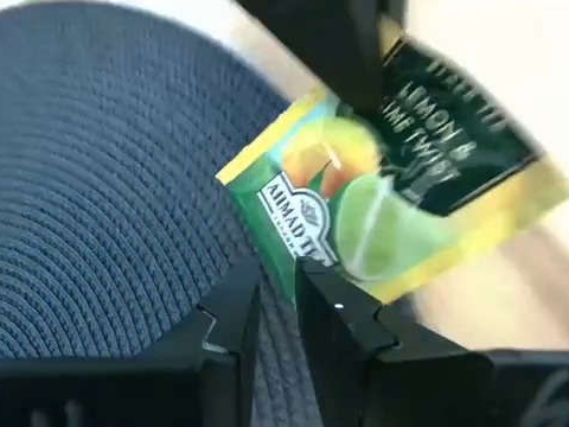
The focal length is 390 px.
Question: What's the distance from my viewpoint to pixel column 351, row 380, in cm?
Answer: approx. 7.1 cm

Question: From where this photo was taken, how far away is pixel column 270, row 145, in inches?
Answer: approx. 4.5 in

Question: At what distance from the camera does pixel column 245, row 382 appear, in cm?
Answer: approx. 7.4 cm

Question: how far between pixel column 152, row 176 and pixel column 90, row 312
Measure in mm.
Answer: approx. 59 mm

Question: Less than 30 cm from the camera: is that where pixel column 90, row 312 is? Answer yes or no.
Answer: yes

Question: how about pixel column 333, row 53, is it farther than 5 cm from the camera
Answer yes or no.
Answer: yes

